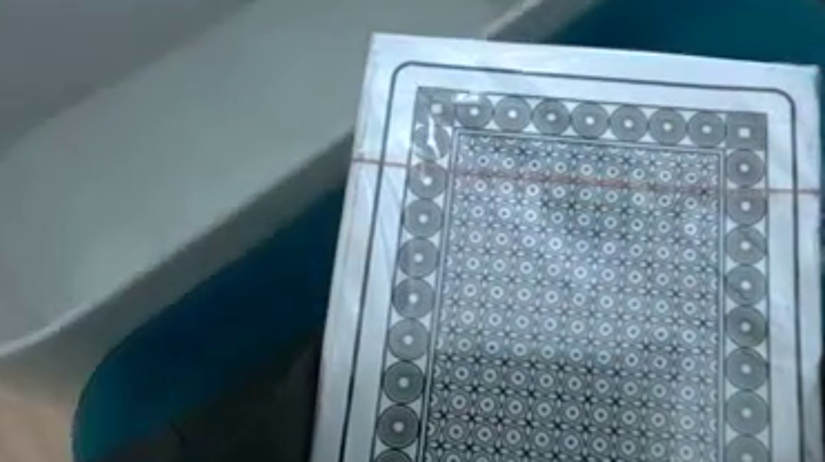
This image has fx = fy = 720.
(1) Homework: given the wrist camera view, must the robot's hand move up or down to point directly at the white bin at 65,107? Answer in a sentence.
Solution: In the gripper's camera frame, the direction toward the white bin at 65,107 is up.
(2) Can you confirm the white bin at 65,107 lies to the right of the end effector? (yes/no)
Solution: no
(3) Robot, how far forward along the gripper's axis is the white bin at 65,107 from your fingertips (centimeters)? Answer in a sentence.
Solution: Along the tool axis, the white bin at 65,107 sits beyond the tool tip by 14.2 centimetres.
